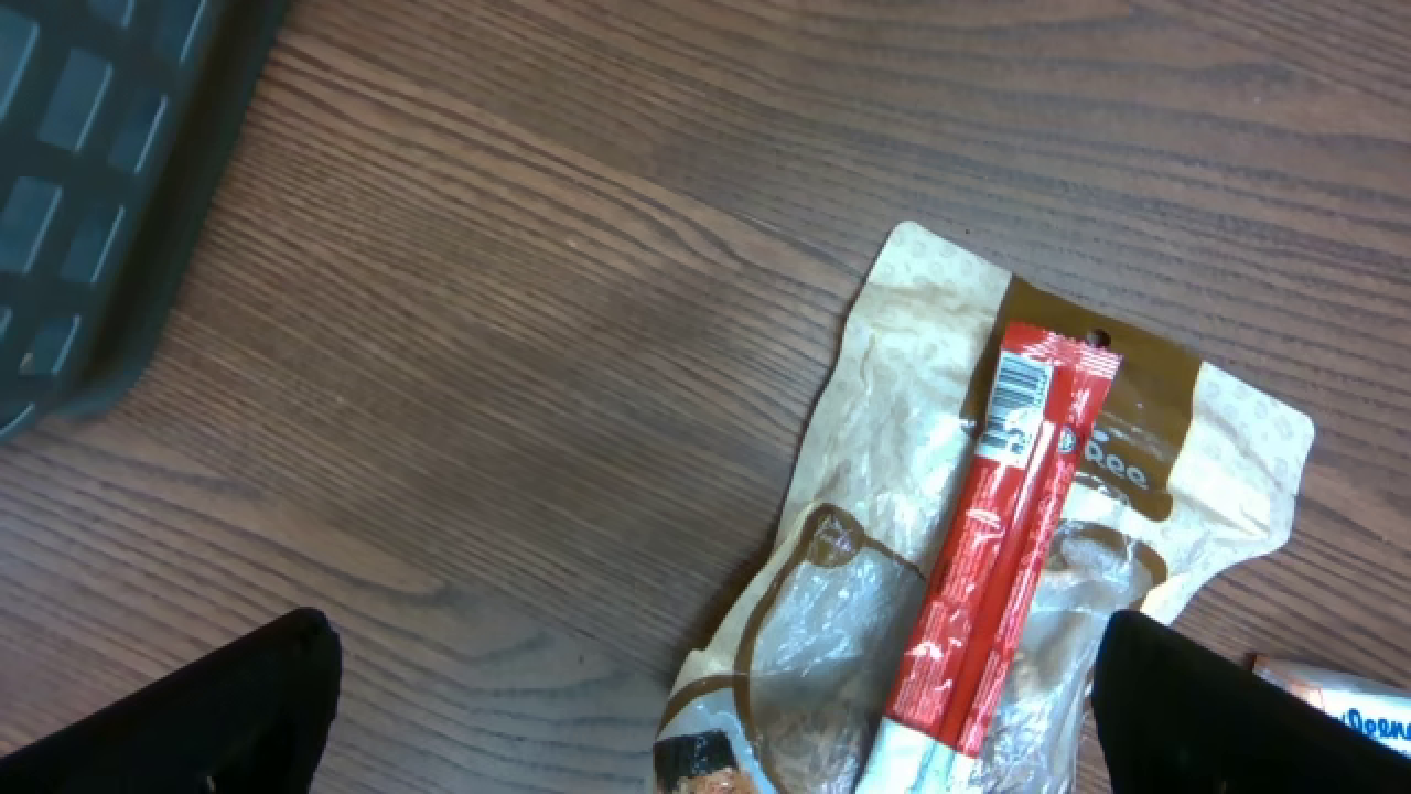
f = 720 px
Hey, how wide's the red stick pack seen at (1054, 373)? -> Around 1.1 in.
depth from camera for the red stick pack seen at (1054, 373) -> Around 8.3 in.
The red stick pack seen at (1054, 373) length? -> Around 4.9 in.
